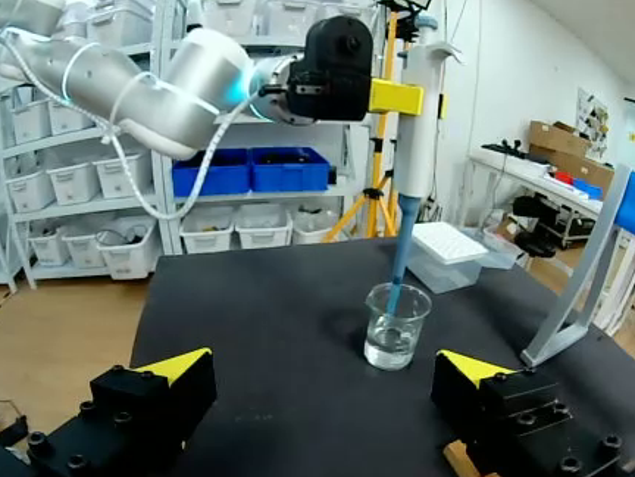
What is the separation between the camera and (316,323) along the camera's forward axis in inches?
15.55

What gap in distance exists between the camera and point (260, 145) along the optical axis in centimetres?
207.9

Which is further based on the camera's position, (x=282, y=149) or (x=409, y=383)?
(x=282, y=149)

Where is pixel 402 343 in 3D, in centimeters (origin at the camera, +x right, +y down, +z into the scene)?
(8.7, 10.9, 30.1)

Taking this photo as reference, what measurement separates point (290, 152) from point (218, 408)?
1.913 meters

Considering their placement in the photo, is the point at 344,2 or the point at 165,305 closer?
the point at 165,305

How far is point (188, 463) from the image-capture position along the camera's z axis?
202mm

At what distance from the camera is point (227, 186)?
156.4 centimetres

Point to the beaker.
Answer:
(394, 327)

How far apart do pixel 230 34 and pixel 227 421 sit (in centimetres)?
162.5

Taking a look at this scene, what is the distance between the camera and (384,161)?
231.5 cm

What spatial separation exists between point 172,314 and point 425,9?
1.803 metres

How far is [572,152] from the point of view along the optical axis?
2.521m

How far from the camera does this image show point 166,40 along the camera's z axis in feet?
3.898

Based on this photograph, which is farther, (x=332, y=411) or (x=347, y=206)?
(x=347, y=206)

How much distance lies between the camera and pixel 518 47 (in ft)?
7.247

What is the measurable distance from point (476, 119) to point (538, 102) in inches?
41.04

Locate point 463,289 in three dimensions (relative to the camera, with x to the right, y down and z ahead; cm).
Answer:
(24.3, 8.4, 47.1)
